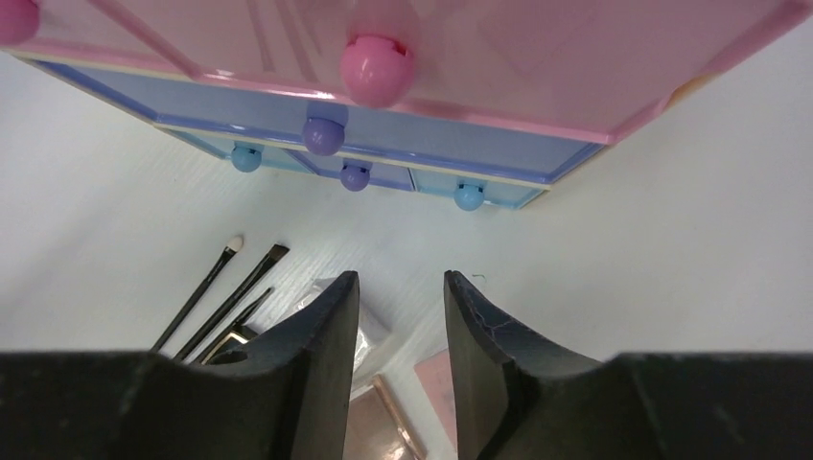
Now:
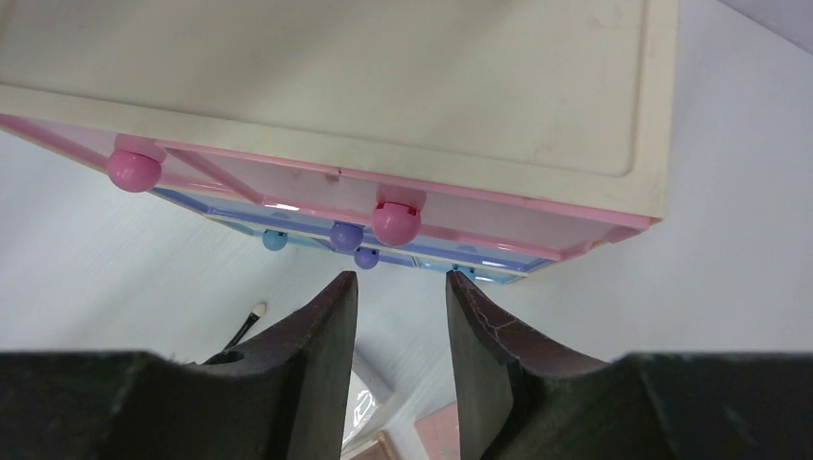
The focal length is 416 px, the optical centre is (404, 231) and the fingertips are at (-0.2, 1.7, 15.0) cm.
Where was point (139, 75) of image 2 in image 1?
out of view
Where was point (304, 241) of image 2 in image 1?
[282, 161]
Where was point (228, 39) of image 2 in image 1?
out of view
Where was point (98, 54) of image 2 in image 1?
out of view
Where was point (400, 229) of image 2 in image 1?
[383, 79]
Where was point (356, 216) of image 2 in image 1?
[330, 91]
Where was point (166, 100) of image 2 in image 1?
out of view
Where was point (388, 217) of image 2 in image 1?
[364, 60]
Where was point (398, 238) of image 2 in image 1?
[380, 95]
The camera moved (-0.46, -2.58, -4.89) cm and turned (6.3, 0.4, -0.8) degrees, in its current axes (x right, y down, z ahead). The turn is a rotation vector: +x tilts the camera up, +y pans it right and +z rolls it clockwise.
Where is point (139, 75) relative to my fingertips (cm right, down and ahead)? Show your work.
Same point in image 1: out of view, so can't triangulate
Depth by eye ~ 13.2 cm
Right of the camera = (x - centre x) * depth / focal length = (139 - 404) * 13.2 / 416 = -8.4 cm
Down from the camera = (y - centre y) * depth / focal length = (75 - 231) * 13.2 / 416 = -4.9 cm
From the fingertips = (right, down, depth) - fingertips = (-8.4, -4.9, 13.2) - (-0.2, 1.7, 15.0) = (-8.2, -6.6, -1.8) cm
Between the fingers? no
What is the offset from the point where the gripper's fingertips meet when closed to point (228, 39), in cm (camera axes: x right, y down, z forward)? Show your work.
Same point in image 1: out of view, so can't triangulate
Depth by eye ~ 13.3 cm
Right of the camera = (x - centre x) * depth / focal length = (228 - 404) * 13.3 / 416 = -5.6 cm
Down from the camera = (y - centre y) * depth / focal length = (39 - 231) * 13.3 / 416 = -6.1 cm
From the fingertips = (right, down, depth) - fingertips = (-5.6, -6.1, 13.3) - (-0.2, 1.7, 15.0) = (-5.4, -7.8, -1.7) cm
Between the fingers? no
